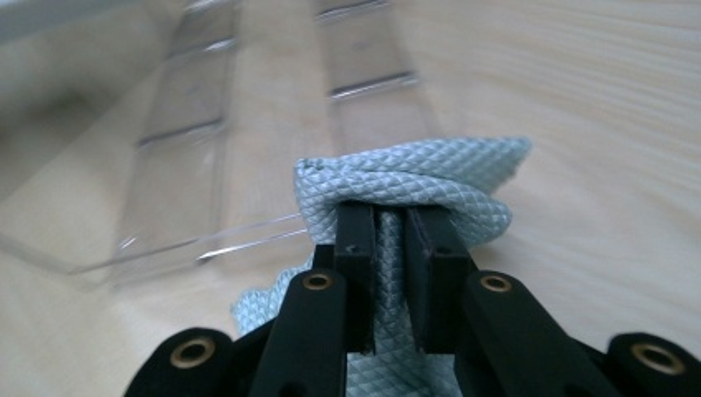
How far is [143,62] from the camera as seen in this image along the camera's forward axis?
0.819ft

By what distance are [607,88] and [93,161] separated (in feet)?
0.836

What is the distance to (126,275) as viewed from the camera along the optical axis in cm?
14.5

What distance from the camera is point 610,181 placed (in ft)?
0.417

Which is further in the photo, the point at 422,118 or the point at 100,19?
the point at 100,19

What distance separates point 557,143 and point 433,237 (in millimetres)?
97

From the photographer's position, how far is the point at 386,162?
9.0 centimetres

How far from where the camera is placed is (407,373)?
0.270 ft

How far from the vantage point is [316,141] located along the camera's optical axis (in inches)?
6.64

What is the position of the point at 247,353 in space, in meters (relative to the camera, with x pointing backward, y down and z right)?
(-0.061, 0.026, -0.017)

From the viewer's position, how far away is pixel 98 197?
17.6cm

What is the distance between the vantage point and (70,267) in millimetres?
154

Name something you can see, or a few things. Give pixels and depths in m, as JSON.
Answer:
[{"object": "pale blue cloth", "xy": [414, 177], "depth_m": 0.088}]

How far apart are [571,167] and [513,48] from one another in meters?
0.078

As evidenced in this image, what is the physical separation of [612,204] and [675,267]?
0.99 inches

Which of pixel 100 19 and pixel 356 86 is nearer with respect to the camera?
pixel 356 86

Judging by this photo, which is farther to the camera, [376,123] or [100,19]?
[100,19]

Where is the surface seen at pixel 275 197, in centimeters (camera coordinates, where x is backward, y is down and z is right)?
(-15.4, 0.0, -3.2)
